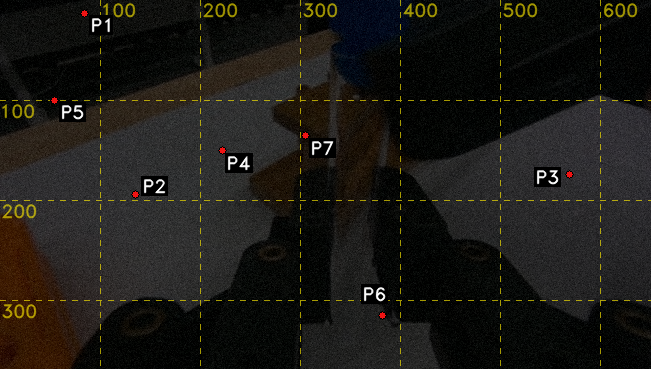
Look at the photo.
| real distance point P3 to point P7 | 236 millimetres |
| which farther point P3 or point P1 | Point P1 |
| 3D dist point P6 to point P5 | 1843 millimetres |
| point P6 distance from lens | 195 millimetres |
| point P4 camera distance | 298 millimetres |
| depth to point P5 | 1515 millimetres |
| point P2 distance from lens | 257 millimetres |
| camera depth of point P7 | 179 millimetres |
